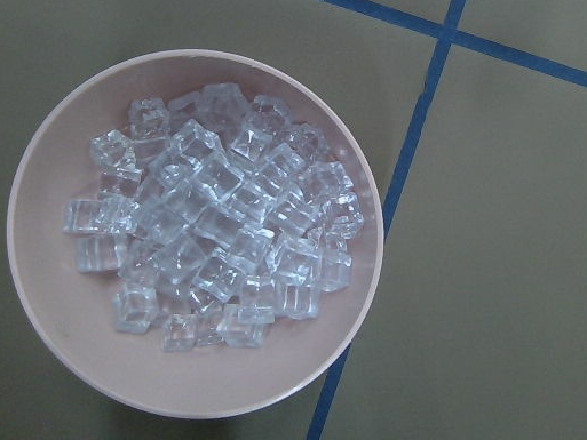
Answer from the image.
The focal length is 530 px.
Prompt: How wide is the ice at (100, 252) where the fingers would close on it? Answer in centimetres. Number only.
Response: 2.9

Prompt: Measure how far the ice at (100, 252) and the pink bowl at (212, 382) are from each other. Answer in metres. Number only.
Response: 0.106

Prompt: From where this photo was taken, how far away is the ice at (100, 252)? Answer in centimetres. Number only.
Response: 32.9

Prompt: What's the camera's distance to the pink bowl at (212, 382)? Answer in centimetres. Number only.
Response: 32.0

